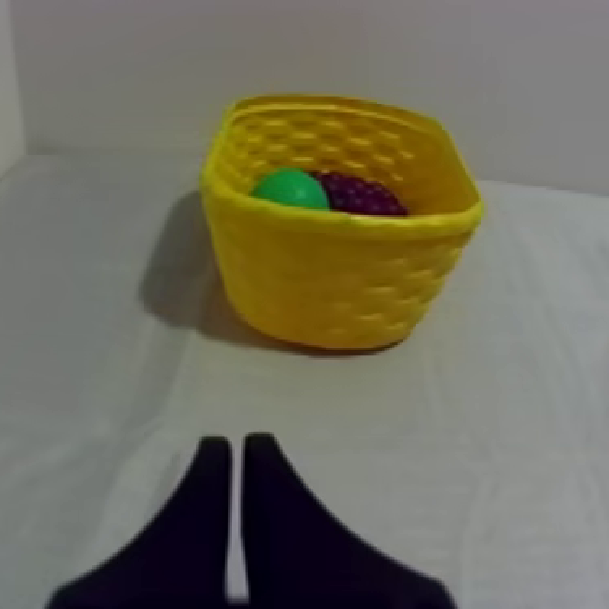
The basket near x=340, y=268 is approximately eighteen centimetres in width.
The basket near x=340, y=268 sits thirty-eight centimetres from the camera.
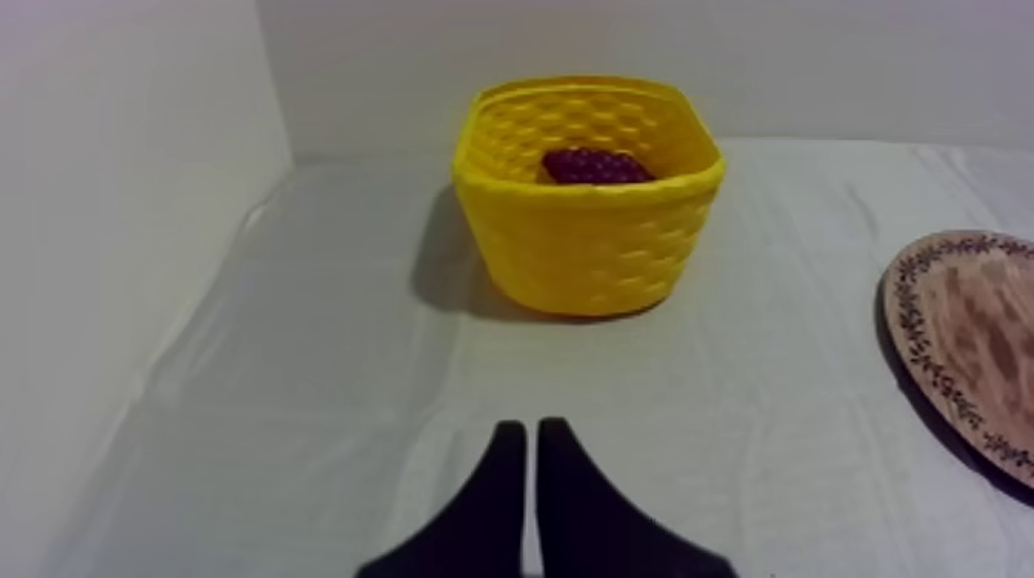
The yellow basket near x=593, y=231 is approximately seventeen centimetres in width.
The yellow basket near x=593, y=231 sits thirty-seven centimetres from the camera.
